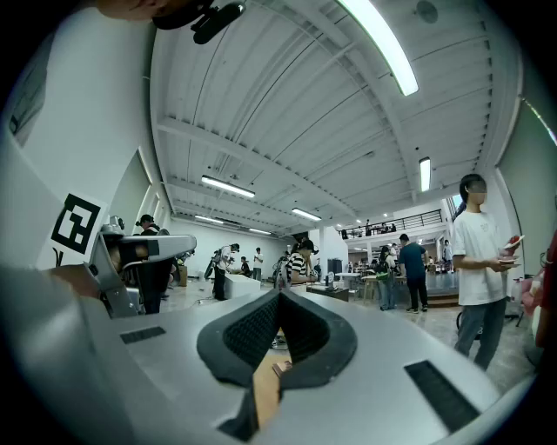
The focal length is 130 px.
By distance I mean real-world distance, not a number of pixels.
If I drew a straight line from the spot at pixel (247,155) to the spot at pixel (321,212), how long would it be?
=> 3.320 m.
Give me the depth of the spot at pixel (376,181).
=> 2.456 m.
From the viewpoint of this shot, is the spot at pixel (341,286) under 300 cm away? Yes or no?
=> Yes.
